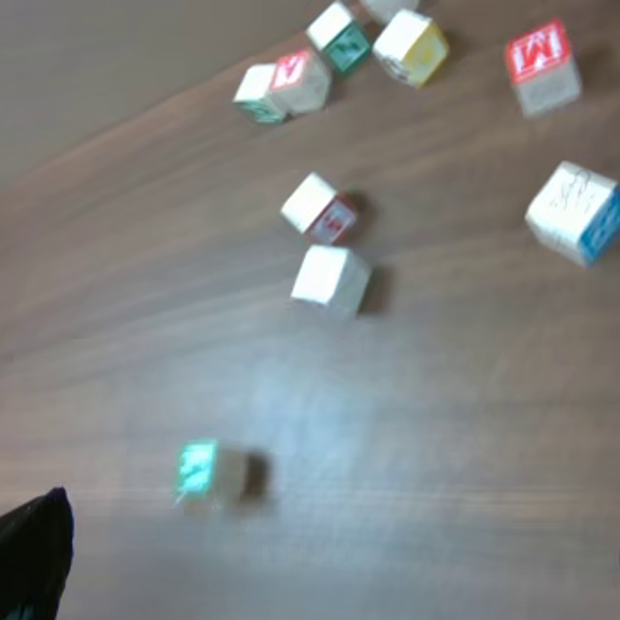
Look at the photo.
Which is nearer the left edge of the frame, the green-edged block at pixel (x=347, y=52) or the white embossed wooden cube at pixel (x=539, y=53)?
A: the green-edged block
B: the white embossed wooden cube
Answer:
A
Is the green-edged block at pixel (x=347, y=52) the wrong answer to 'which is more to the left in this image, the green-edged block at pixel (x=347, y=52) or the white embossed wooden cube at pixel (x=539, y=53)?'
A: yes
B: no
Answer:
B
